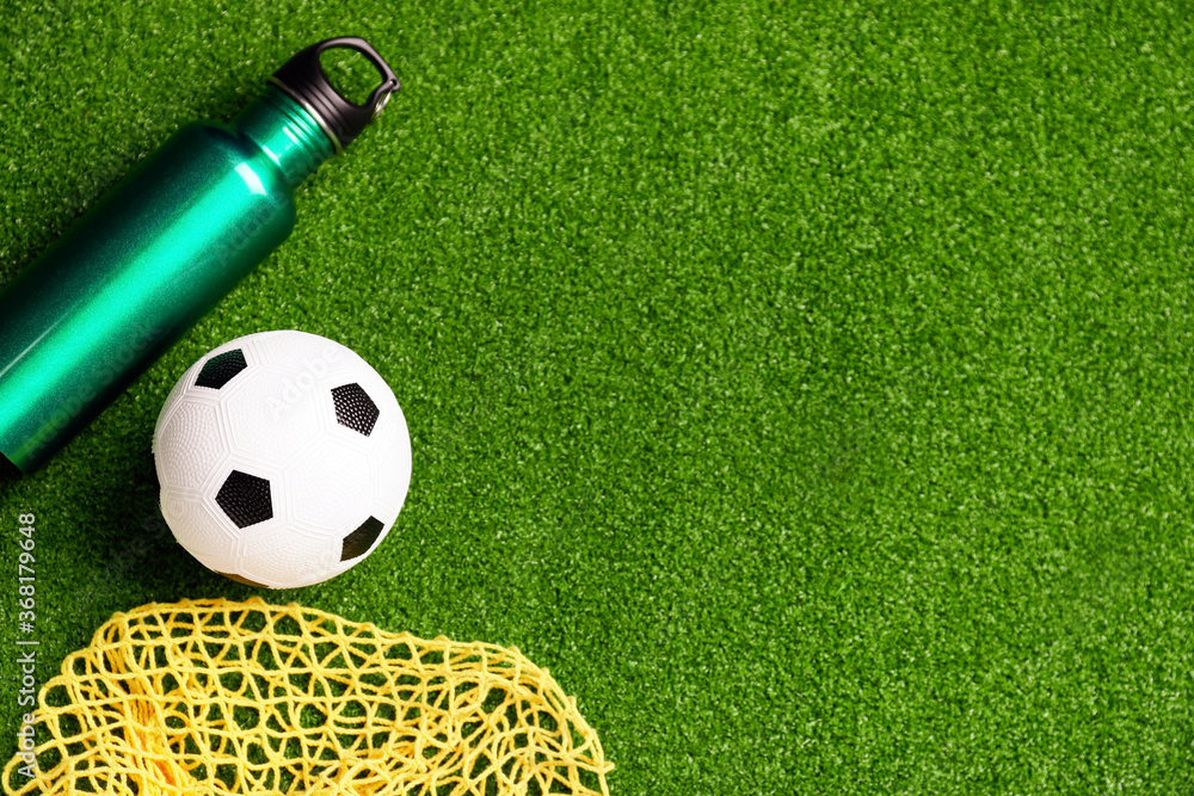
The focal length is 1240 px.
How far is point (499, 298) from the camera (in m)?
0.655
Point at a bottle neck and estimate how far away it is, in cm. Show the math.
Position in the image: (285, 134)
Opposite edges: (253, 102), (318, 167)
Apparent size = sqrt((318 - 253)^2 + (167 - 102)^2) = 92 px
True size ≈ 4.4 cm
Distance = focal length * true size / apparent size = 1240 * 4.4 / 92 = 59.3 cm
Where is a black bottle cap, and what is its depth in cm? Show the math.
Position in the image: (326, 94)
Opposite edges: (283, 65), (379, 111)
Apparent size = sqrt((379 - 283)^2 + (111 - 65)^2) = 106 px
True size ≈ 5.1 cm
Distance = focal length * true size / apparent size = 1240 * 5.1 / 106 = 59.7 cm
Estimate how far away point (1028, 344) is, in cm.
68.5
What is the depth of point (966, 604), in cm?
67.1
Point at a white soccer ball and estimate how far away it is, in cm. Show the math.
Position in the image: (282, 458)
Opposite edges: (194, 554), (368, 363)
Apparent size = sqrt((368 - 194)^2 + (554 - 363)^2) = 258 px
True size ≈ 11.4 cm
Distance = focal length * true size / apparent size = 1240 * 11.4 / 258 = 54.8 cm
